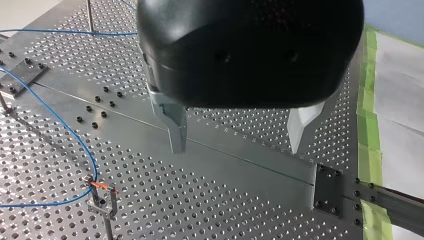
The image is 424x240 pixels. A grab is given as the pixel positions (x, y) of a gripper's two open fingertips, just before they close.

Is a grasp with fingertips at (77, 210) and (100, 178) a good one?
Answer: Yes

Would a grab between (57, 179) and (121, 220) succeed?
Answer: No

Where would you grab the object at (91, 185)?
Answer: [[77, 221], [119, 182]]

